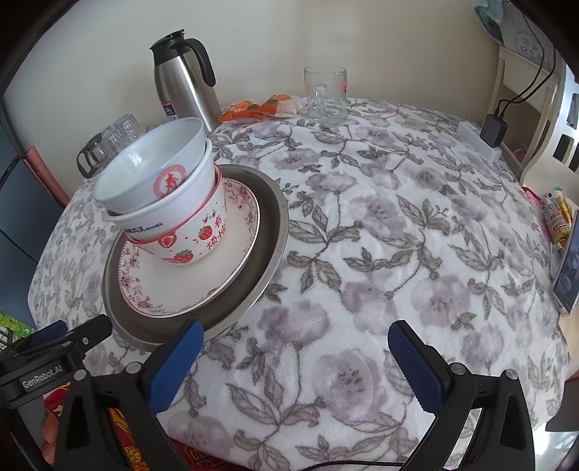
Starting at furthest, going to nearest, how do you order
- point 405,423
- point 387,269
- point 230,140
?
point 230,140 > point 387,269 > point 405,423

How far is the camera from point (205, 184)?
16.4cm

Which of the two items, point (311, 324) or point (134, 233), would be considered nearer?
point (134, 233)

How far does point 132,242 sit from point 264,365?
0.538 feet

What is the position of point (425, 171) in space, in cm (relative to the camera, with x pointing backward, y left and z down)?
(-28.1, -20.1, -12.8)

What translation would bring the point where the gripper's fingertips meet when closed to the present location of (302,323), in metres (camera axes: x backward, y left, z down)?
(-0.078, -0.008, 0.029)

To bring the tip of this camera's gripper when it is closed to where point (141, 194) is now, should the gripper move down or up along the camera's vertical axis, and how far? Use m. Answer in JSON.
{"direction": "up", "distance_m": 0.077}

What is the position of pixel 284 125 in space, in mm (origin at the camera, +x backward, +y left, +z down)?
(-372, 18, -248)

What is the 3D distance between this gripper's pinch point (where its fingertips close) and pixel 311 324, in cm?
8.4

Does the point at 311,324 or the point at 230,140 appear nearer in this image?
the point at 311,324

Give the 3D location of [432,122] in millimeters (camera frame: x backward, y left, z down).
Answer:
(-371, -322, -307)

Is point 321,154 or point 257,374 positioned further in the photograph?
point 321,154

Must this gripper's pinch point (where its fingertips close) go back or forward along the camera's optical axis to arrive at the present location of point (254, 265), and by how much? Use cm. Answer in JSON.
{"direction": "forward", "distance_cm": 5.2}

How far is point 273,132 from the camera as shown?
371 millimetres

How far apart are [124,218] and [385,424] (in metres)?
0.28

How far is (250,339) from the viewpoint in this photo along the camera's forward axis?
20.5 cm

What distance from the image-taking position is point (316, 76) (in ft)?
0.97

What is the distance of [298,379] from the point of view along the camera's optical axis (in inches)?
7.12

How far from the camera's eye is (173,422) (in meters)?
0.16

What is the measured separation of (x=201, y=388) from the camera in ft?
0.60

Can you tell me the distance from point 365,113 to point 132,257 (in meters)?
0.50

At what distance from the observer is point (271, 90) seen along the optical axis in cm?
48.4

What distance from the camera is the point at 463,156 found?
0.30 metres

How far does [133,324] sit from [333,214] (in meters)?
0.25

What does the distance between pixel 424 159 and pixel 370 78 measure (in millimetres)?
315

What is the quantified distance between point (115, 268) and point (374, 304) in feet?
0.97

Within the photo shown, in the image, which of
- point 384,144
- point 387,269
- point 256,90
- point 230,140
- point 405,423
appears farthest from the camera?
point 256,90
